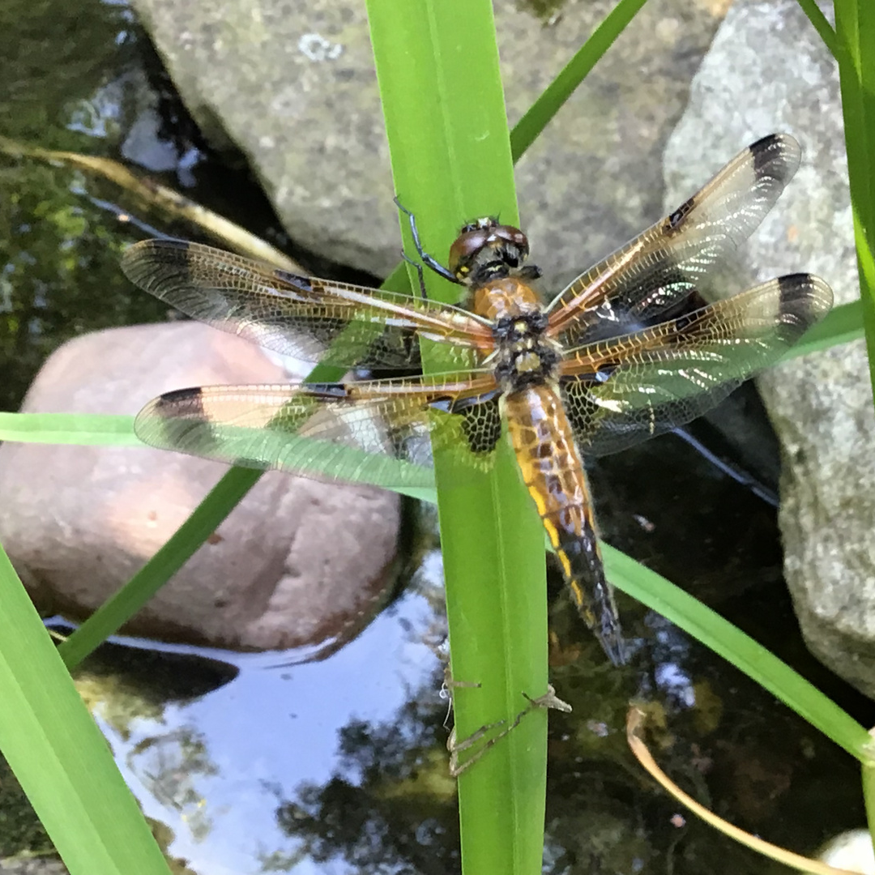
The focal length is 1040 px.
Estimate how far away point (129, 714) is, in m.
0.131
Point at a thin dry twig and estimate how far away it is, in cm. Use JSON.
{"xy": [136, 188], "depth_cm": 17.2}
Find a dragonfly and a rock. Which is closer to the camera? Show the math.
Dragonfly: pixel (494, 356), depth ≈ 10.5 cm
Rock: pixel (155, 490), depth ≈ 13.5 cm
Comparison: 10.5 < 13.5
Answer: dragonfly
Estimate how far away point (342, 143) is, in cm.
16.1
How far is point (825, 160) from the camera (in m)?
0.136
